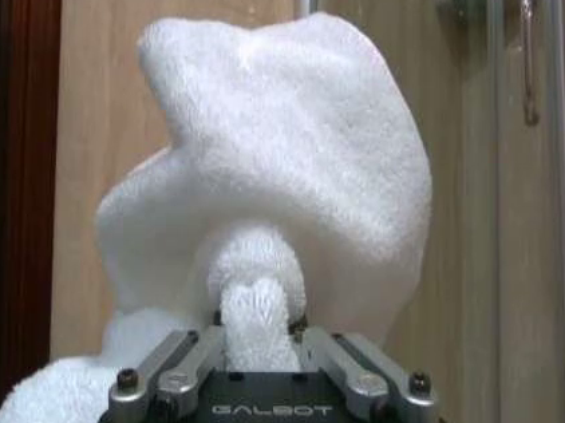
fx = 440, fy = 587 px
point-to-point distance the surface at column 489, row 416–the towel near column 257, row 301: 645 millimeters
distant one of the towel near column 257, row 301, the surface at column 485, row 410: the surface at column 485, row 410
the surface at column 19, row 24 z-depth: 570 millimeters
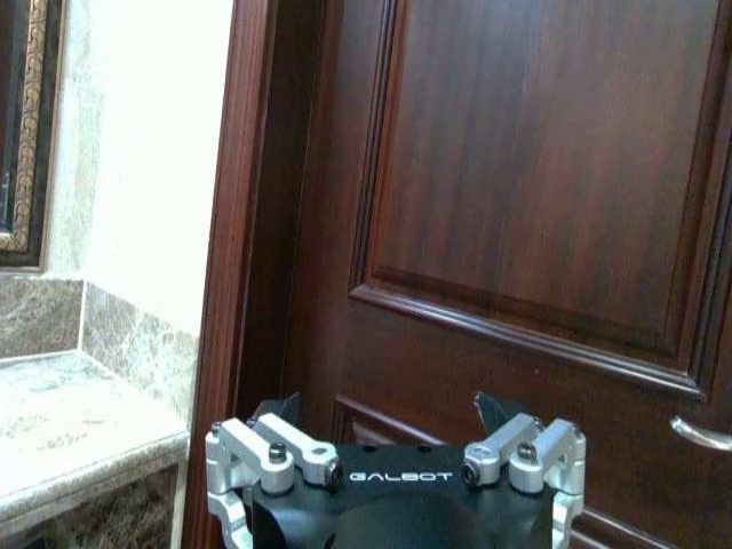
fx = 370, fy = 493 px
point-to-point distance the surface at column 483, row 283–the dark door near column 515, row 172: 114 millimeters
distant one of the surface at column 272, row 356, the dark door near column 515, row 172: the surface at column 272, row 356
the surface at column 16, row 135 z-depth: 627 millimeters
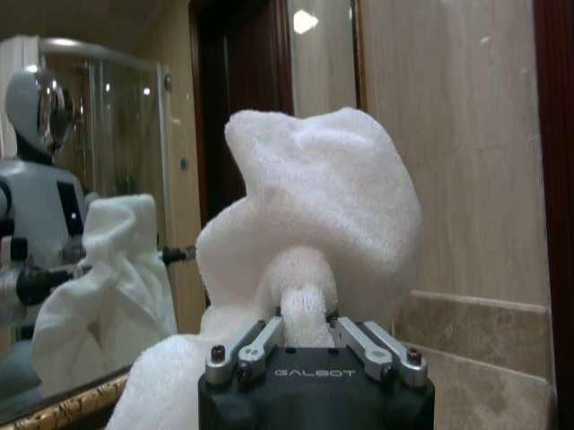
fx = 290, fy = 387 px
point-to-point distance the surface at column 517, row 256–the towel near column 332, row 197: 677 millimeters
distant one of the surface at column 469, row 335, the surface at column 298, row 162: the surface at column 469, row 335
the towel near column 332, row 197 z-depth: 224 millimeters
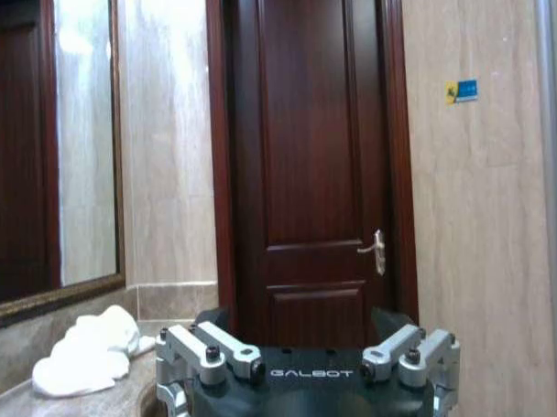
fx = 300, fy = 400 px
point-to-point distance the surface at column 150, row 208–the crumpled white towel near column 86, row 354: 604 millimeters
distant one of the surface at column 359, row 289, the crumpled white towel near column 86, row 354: the surface at column 359, row 289
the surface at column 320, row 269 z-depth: 1329 millimeters
